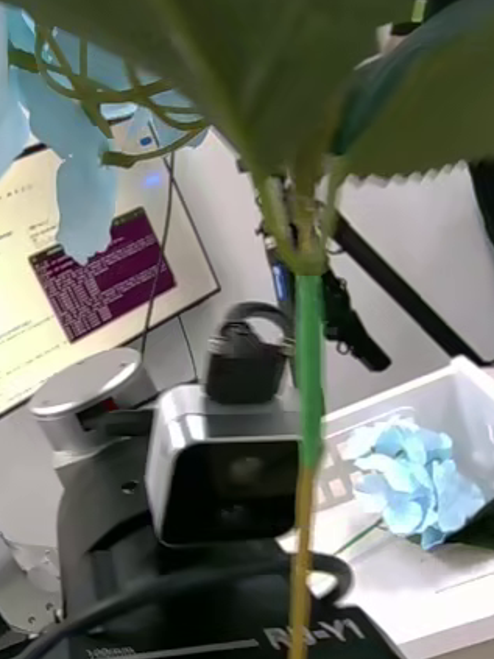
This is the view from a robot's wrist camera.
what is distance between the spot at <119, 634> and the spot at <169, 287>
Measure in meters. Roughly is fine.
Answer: roughly 1.82 meters
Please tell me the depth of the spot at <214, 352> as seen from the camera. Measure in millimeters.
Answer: It's roughly 154 millimeters from the lens.
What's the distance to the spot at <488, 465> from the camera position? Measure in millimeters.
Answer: Somewhere near 652 millimeters.
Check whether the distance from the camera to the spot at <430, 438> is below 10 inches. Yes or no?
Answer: No.
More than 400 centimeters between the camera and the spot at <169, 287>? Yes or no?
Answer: No.
